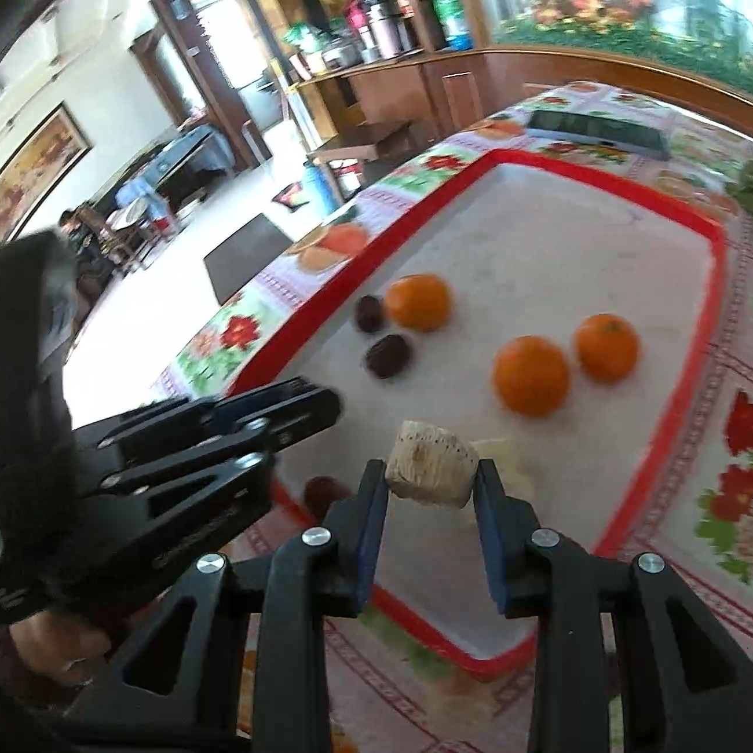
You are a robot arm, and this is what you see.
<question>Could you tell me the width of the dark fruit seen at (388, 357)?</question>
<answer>26 mm</answer>
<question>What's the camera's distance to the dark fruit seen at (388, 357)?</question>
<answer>Roughly 188 mm from the viewpoint.</answer>
